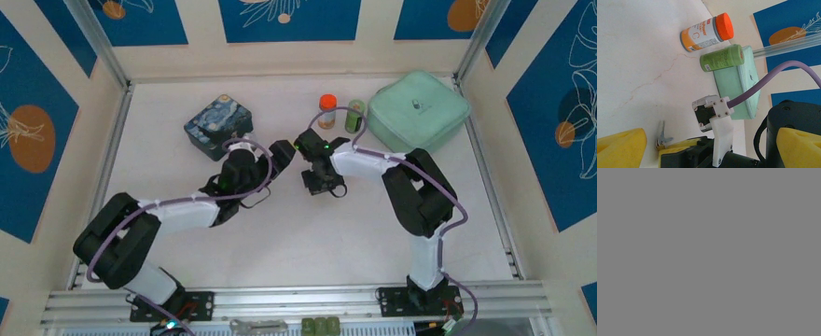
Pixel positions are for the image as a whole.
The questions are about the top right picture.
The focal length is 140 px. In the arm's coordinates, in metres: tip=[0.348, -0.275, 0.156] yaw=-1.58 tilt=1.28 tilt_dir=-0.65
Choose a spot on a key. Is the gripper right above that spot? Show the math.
Key: at (662, 134)
Where the gripper would land: (602, 137)
Error right in the image ≈ 0.086 m
Error up in the image ≈ 0.007 m
Image right, in the arm's axes = (cos(yaw), sin(yaw)) = (cos(-1.58), sin(-1.58)) = (-0.009, -1.000)
Image up, in the arm's axes = (-sin(yaw), cos(yaw)) = (1.000, -0.009)
Move = error right * image right + error up * image up = 0.086 * (-0.009, -1.000) + 0.007 * (1.000, -0.009) = (0.006, -0.086) m
Target = tip + move = (0.348, -0.275) + (0.006, -0.086) = (0.354, -0.361) m
Length of the move = sqrt(0.006^2 + (-0.086)^2) = 0.086 m
Lined up (within 0.02 m)? 0.086 >= 0.02, so no
